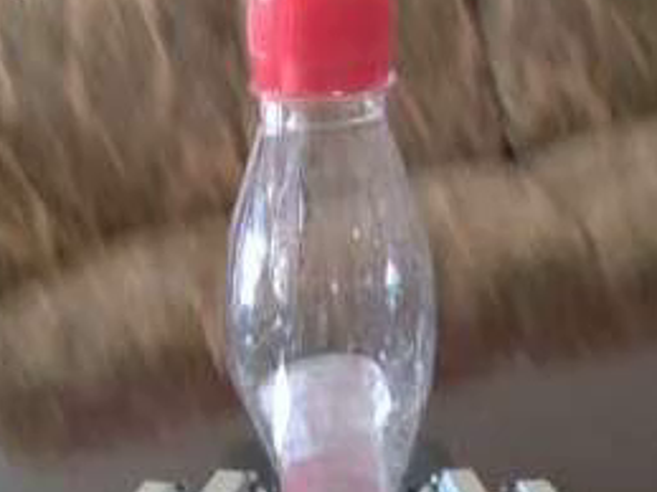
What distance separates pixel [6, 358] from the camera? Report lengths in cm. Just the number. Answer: 125.1
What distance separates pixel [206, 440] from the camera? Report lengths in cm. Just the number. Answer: 72.5
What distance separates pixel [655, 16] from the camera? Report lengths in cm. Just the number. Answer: 167.9
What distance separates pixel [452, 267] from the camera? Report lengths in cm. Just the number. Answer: 116.7
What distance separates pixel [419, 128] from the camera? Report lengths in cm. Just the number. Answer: 172.2
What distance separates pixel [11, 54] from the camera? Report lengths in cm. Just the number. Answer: 178.5
